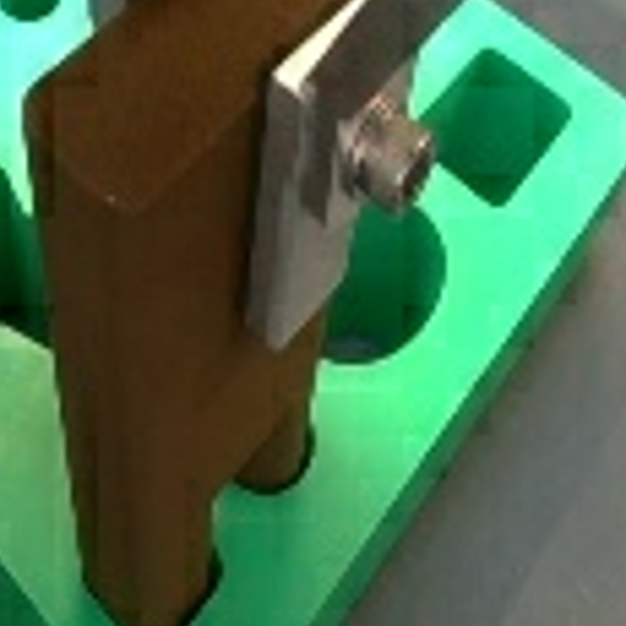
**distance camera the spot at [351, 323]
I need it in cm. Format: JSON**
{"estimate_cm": 29.5}

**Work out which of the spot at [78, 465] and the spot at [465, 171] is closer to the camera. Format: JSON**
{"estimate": "spot at [78, 465]"}

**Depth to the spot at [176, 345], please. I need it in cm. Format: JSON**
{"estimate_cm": 13.2}

